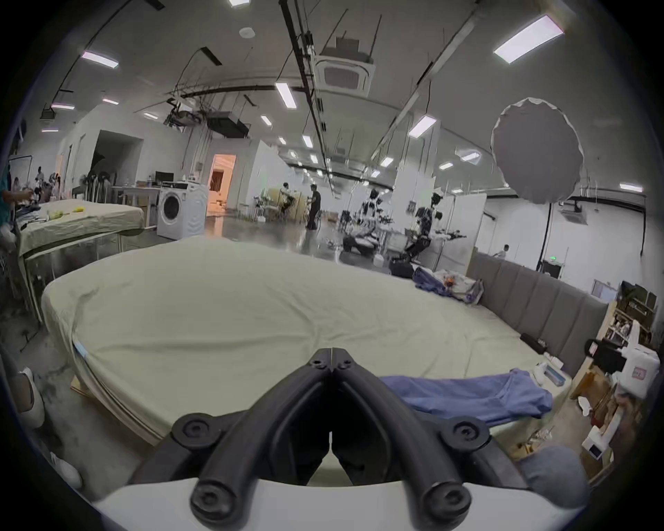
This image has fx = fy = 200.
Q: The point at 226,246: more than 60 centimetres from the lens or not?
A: yes
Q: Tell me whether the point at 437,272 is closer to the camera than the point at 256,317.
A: no
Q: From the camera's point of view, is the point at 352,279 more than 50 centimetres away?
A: yes
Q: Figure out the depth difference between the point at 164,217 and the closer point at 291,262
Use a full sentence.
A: Along the depth axis, the point at 164,217 lies beyond the point at 291,262 by 95.4 centimetres.
